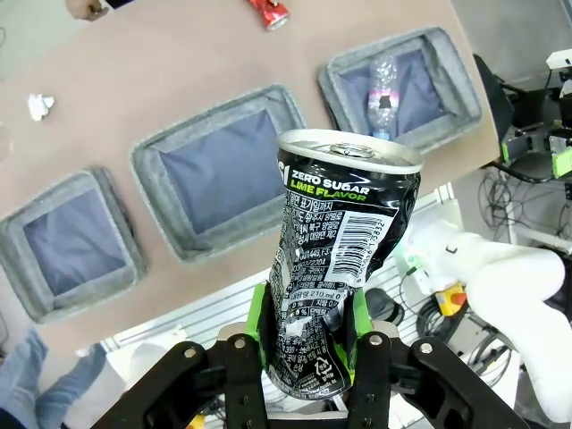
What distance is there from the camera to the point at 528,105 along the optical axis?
1.162 m

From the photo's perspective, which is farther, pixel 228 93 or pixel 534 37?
pixel 534 37

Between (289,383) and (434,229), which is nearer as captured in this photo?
(289,383)

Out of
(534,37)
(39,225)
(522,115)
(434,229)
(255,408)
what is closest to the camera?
(255,408)

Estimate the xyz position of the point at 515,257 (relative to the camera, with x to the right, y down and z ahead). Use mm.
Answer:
(432, 74, 512)

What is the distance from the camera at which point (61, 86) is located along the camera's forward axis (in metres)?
0.478

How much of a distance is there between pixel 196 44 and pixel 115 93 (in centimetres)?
17.5

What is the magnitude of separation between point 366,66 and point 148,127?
431 mm

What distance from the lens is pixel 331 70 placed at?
0.508 meters

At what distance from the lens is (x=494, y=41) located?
1.646 metres

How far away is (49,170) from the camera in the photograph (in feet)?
1.656

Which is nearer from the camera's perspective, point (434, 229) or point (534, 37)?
point (434, 229)

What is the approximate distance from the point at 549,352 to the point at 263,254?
56.1 cm

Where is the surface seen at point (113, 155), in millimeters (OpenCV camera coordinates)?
(-326, -119, 529)

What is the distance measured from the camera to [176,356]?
0.320 ft

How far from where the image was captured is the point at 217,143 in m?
0.558

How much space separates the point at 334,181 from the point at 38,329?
788 millimetres

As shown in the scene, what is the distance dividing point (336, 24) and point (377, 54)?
0.106m

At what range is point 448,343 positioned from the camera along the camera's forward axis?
0.928m

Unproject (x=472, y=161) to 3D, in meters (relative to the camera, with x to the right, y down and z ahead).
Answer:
(0.432, -0.137, 0.675)

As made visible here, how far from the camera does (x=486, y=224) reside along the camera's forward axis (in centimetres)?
182.8

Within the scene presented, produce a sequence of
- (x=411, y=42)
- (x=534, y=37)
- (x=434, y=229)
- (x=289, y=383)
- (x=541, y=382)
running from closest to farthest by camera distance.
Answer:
(x=289, y=383), (x=541, y=382), (x=411, y=42), (x=434, y=229), (x=534, y=37)

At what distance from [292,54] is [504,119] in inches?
48.23
